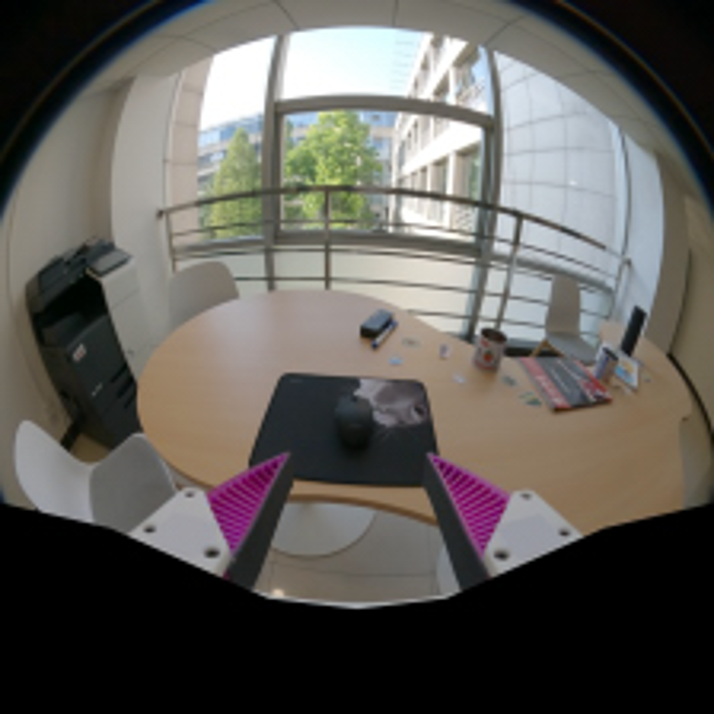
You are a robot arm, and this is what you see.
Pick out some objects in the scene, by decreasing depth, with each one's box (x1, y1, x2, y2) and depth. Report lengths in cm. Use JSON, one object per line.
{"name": "white chair", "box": [532, 274, 596, 363], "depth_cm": 140.1}
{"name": "white chair", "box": [169, 261, 239, 328], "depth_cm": 114.3}
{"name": "white cabinet", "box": [89, 258, 153, 379], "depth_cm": 107.6}
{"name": "mug", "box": [472, 328, 507, 370], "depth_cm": 57.9}
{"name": "magazine", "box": [520, 357, 612, 411], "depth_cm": 57.1}
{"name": "black mouse pad", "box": [249, 373, 437, 484], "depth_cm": 47.0}
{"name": "black computer mouse", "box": [335, 395, 373, 449], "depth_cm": 42.5}

